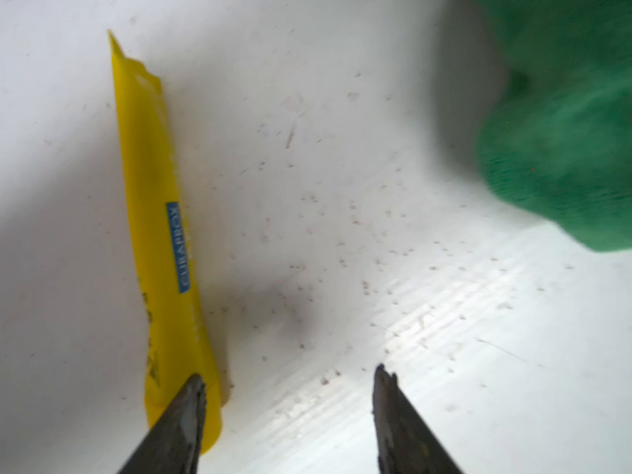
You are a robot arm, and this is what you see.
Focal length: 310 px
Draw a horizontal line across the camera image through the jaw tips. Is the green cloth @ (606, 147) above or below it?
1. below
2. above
2
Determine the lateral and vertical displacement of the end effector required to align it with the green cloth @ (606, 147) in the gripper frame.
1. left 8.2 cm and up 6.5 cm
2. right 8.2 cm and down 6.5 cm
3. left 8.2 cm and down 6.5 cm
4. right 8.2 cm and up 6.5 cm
4
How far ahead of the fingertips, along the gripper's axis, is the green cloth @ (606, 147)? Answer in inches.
0.6 in
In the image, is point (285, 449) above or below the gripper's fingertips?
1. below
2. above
1
